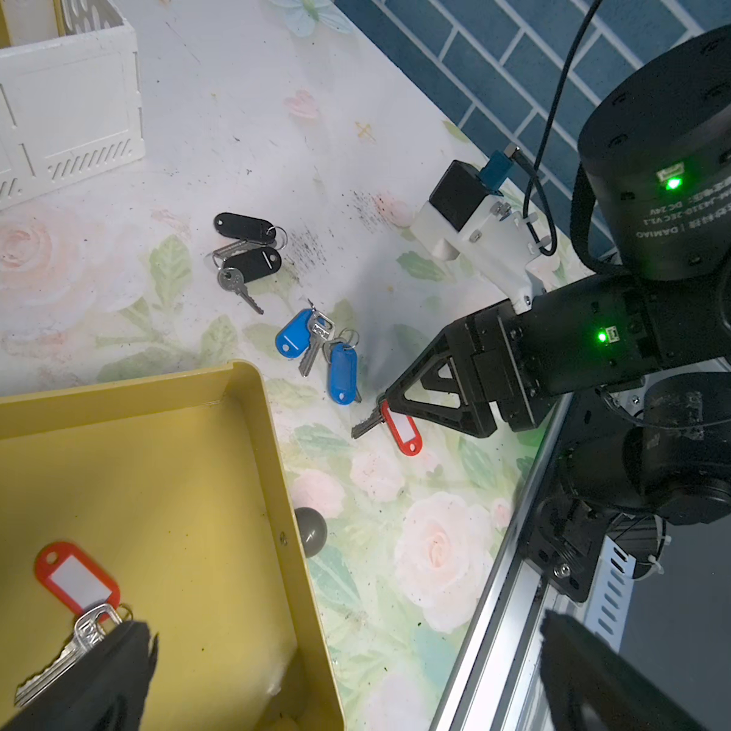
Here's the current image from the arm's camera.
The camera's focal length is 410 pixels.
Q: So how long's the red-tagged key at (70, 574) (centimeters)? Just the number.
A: 4.2
